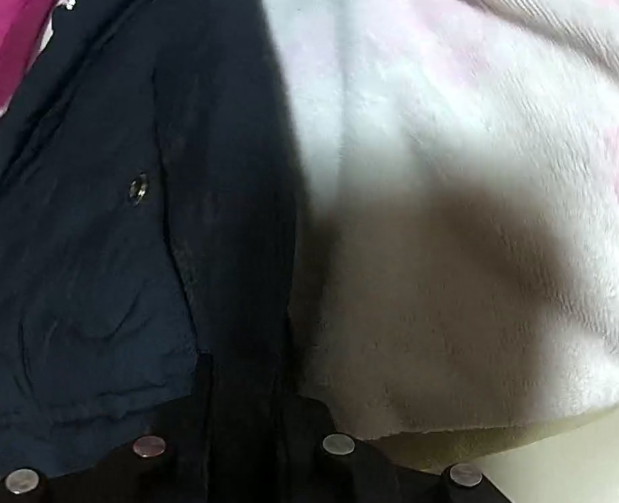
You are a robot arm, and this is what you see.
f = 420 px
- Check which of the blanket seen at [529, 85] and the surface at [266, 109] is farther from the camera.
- The surface at [266, 109].
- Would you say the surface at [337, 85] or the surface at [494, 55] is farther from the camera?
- The surface at [337, 85].
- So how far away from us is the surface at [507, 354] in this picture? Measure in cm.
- 9cm.
